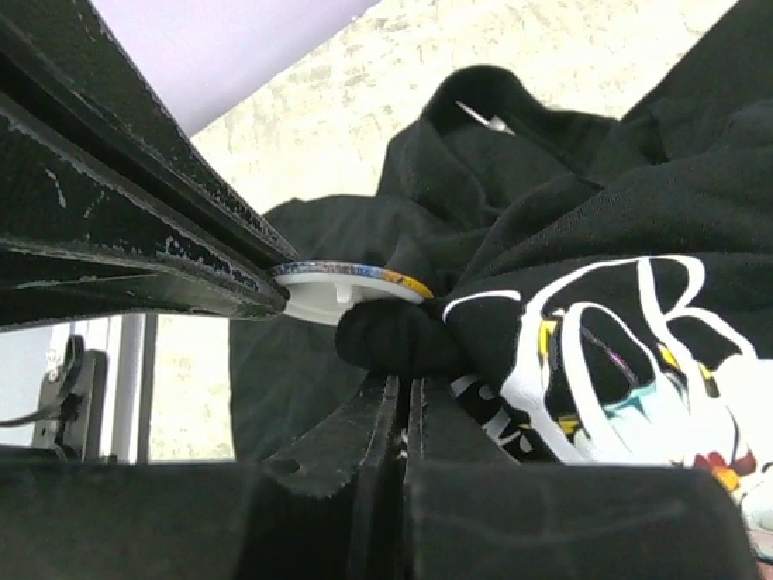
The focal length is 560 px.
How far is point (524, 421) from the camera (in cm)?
11.7
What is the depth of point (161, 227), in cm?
8.4
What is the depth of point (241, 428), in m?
0.279
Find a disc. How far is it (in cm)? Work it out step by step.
Location: (325, 289)
Edge pixels: (289, 291), (425, 299)
Size in the image = sqrt((425 - 289)**2 + (299 - 291)**2) = 136 px
Physical size ~ 3.0 cm
Depth = focal length * physical size / size in the image = 560 * 3.0 / 136 = 12.4 cm
